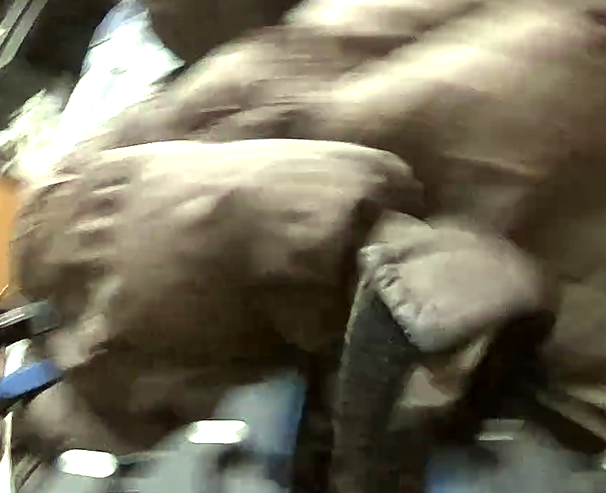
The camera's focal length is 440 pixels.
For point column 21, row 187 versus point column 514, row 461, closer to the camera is point column 514, row 461.
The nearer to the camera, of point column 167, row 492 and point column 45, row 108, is point column 167, row 492.
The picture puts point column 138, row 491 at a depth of 6.7cm.
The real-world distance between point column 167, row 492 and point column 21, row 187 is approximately 148.2cm.
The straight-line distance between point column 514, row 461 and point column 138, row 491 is 7.0cm.
